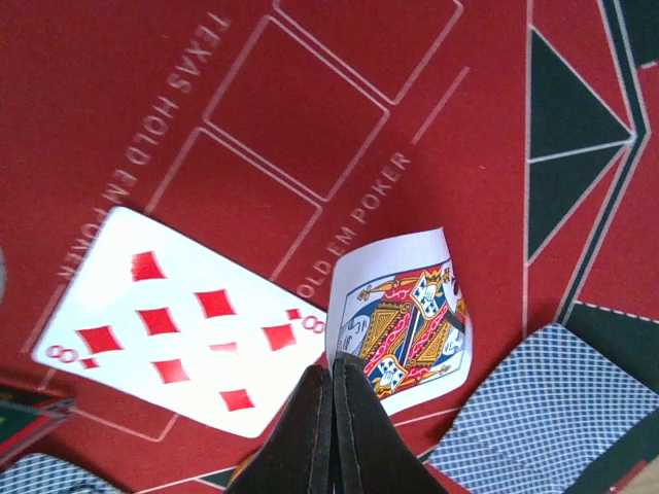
the court card at 407,319 range from camera: 12.7 cm
camera range to pixel 67,475: 14.6 cm
pixel 205,359 camera distance: 14.4 cm
